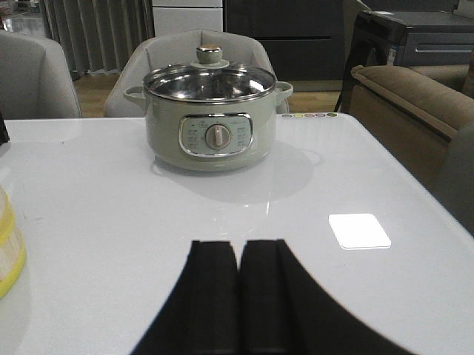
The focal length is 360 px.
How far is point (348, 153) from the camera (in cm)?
73.3
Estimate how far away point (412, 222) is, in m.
0.539
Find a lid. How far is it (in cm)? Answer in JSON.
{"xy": [211, 80], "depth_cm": 62.9}
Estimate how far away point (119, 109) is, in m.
0.938
